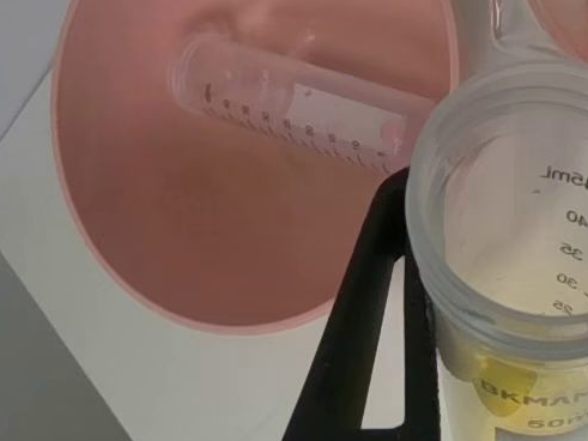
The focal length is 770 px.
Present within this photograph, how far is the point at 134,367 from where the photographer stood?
1.201 ft

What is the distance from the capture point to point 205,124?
0.313 meters

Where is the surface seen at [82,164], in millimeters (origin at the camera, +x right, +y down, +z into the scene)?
(-70, -19, 286)

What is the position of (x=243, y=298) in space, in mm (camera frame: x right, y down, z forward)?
(-15, 26, 266)

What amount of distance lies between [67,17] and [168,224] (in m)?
0.077

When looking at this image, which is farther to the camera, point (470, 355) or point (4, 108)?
point (4, 108)

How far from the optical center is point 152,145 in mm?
304

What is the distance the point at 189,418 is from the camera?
0.349 metres

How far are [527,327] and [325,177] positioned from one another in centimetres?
22.1

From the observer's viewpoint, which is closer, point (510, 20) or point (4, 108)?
point (510, 20)

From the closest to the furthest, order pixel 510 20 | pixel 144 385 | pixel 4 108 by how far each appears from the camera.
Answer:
pixel 510 20 → pixel 144 385 → pixel 4 108

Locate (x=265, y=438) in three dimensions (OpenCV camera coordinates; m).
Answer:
(-0.010, 0.090, 0.330)

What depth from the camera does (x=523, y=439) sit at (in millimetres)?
113

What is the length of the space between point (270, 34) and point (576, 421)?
0.230m

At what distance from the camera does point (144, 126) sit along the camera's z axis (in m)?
0.303

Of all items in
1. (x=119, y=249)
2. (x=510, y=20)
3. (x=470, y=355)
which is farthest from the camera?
(x=119, y=249)

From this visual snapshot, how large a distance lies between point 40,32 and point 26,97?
0.121ft

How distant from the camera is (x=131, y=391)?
0.367 m

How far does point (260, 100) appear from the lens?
275 millimetres

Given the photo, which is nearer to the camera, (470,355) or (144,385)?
(470,355)

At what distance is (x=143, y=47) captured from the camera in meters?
0.298

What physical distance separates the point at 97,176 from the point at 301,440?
222 mm

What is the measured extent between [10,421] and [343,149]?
429 millimetres
